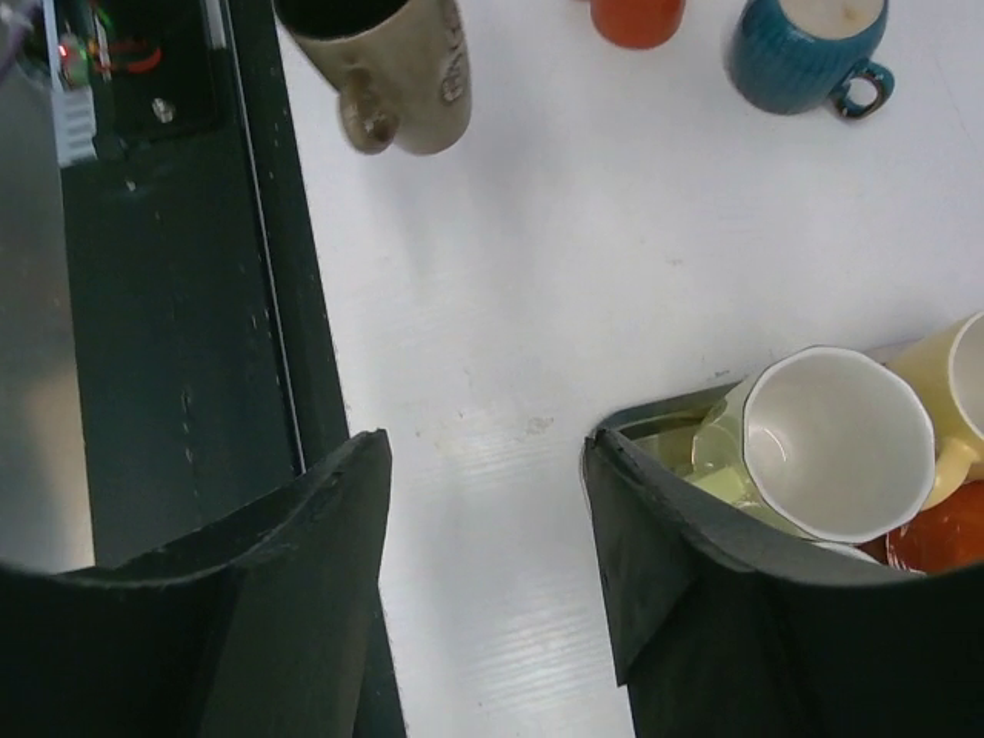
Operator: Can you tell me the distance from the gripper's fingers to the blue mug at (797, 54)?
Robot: 34.7 cm.
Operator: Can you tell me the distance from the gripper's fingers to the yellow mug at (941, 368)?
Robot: 24.4 cm.
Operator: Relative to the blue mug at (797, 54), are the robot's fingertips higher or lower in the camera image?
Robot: Lower.
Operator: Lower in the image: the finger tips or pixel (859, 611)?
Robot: Pixel (859, 611).
